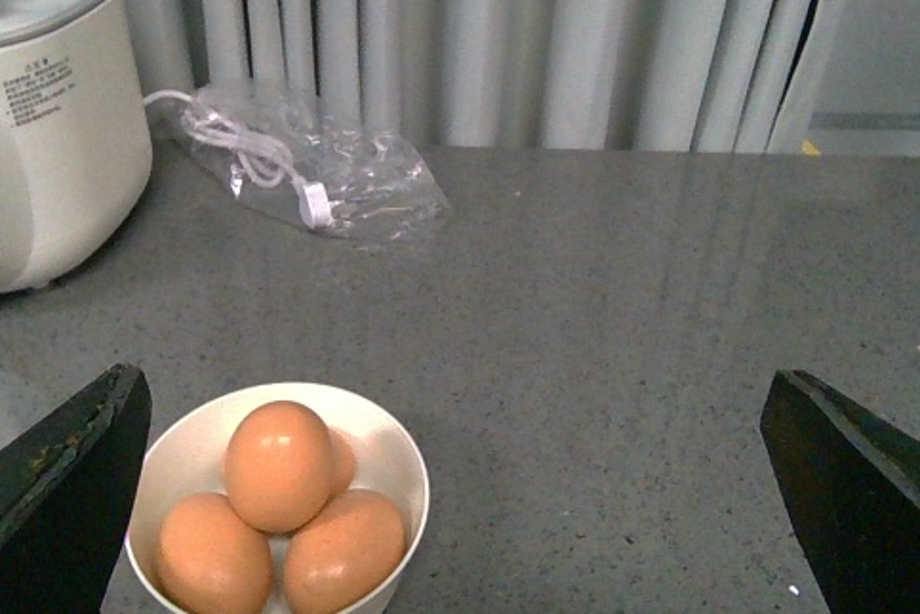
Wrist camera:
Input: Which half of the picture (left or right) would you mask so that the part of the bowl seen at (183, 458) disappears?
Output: Left.
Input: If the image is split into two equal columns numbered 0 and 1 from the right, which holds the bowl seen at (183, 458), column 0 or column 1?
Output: Column 1.
